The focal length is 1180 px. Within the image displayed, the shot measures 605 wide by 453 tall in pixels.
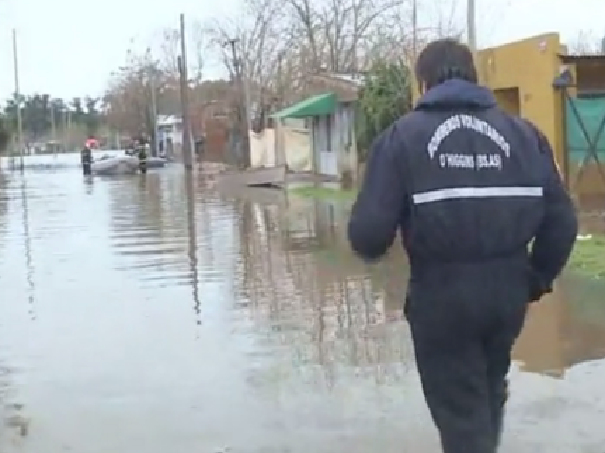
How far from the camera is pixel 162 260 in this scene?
48.5ft

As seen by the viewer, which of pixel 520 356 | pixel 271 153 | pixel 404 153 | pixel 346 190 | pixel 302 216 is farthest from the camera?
pixel 271 153

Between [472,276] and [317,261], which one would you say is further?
[317,261]

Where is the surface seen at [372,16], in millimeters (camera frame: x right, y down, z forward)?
(2834, -8522, 47885)

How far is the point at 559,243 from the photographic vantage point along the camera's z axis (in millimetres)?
4046

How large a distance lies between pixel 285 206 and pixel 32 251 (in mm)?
8370

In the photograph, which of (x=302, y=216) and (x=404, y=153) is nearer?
(x=404, y=153)

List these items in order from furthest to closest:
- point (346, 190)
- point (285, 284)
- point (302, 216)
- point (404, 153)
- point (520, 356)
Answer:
point (346, 190), point (302, 216), point (285, 284), point (520, 356), point (404, 153)

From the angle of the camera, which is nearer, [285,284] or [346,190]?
[285,284]

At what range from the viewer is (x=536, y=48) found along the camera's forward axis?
1899 centimetres

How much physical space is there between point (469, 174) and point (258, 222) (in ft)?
55.1

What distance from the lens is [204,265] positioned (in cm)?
1401

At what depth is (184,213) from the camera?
23.3 meters

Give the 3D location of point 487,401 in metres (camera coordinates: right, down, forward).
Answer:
(0.63, 0.60, 4.08)

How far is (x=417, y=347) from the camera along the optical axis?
4033 millimetres

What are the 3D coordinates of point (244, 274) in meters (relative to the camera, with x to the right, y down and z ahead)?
(-0.64, 0.53, 13.10)

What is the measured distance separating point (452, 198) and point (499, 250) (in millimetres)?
235

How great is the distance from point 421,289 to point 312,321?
583 centimetres

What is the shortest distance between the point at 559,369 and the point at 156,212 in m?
17.3

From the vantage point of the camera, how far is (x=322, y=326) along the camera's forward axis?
31.1 feet

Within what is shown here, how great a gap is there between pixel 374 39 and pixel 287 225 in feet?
95.7

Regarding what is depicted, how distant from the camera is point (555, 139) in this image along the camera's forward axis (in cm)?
1852

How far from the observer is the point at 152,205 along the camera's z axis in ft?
88.0
